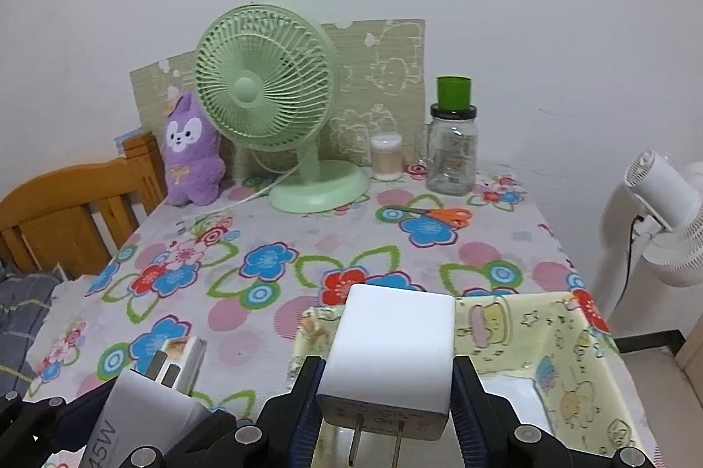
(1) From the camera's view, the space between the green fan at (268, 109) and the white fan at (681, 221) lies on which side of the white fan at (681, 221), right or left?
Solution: left
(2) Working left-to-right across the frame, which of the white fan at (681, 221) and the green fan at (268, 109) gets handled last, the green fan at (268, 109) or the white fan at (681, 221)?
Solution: the white fan
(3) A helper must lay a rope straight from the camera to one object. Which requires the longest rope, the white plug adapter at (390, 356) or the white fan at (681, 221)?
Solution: the white fan
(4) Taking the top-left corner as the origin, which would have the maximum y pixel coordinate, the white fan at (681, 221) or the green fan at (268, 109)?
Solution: the white fan
